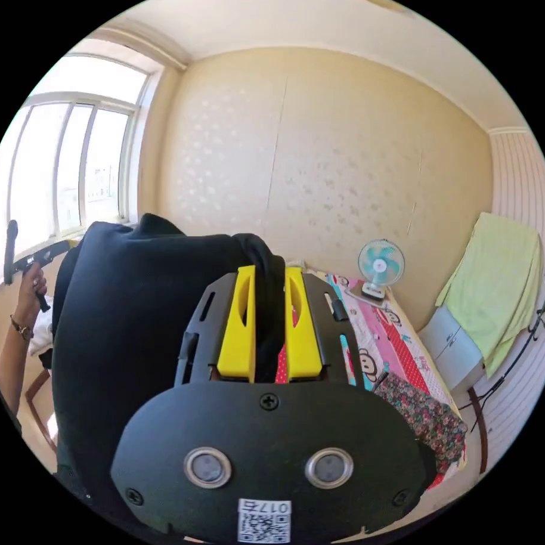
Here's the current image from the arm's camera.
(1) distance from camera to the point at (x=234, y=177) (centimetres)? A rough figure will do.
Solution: ~156 centimetres
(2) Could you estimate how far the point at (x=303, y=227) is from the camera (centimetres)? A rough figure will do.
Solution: ~159 centimetres
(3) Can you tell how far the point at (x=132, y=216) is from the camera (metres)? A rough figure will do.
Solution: ~1.62 metres
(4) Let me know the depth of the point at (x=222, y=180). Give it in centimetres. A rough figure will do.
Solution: ~159 centimetres
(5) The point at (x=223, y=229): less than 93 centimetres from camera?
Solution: No
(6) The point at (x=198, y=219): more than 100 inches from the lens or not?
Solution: No
